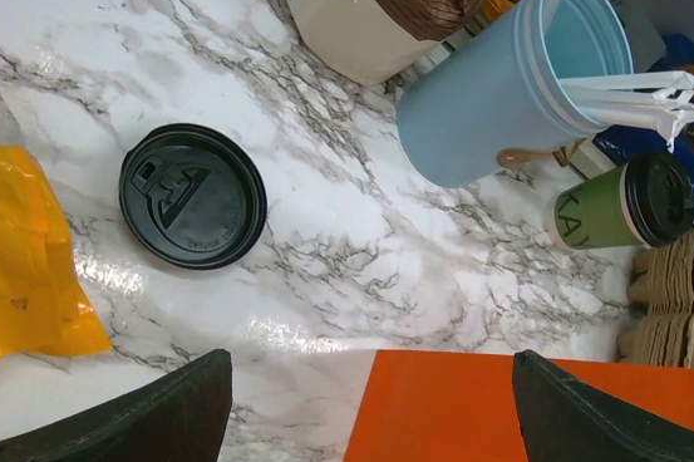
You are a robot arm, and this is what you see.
What's the horizontal offset of the cup at pixel (639, 202) from the tool tip in this view?
[a] 22.2 centimeters right
[b] 22.2 centimeters left
a

Tell me how far the end effector's fingertips are from the black lid at pixel (193, 202).
[a] 38.9 centimeters
[b] 66.3 centimeters
[c] 22.8 centimeters
c

Lateral shift needed to align the end effector with the yellow snack packet at pixel (40, 309)?
[a] 15.9 centimeters right
[b] 15.9 centimeters left
b

